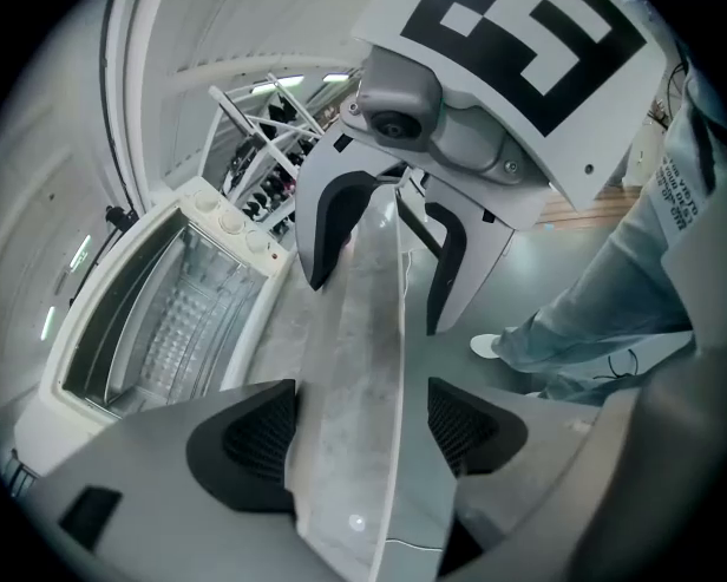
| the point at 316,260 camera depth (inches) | 5.2 |
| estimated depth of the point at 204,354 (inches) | 13.9 |
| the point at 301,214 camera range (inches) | 4.7 |
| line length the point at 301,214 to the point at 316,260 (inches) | 1.4 |
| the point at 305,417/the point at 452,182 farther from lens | point at 452,182 |
